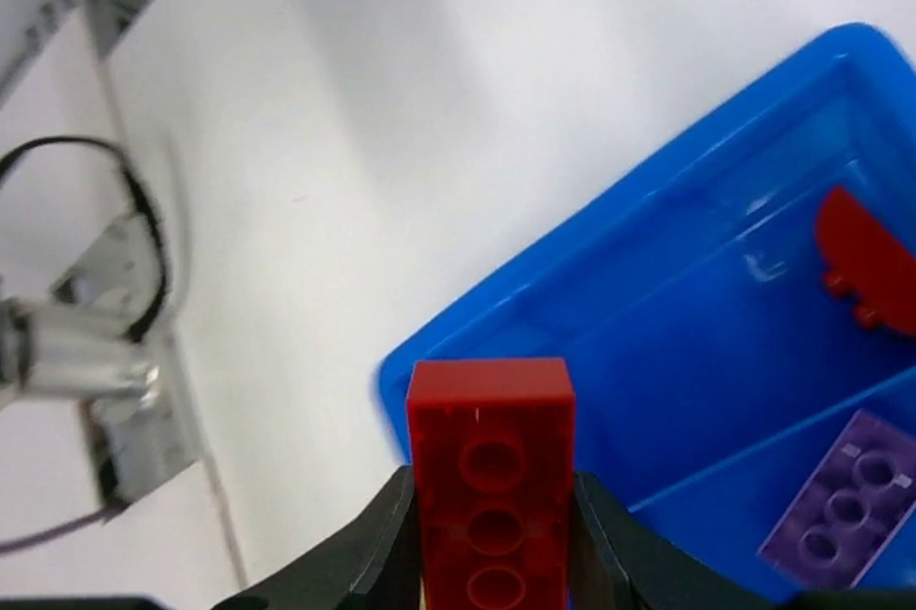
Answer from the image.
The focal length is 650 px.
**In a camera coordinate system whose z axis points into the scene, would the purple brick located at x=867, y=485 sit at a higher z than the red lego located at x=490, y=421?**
yes

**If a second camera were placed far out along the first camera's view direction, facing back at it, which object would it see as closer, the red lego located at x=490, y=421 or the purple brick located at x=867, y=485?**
the purple brick

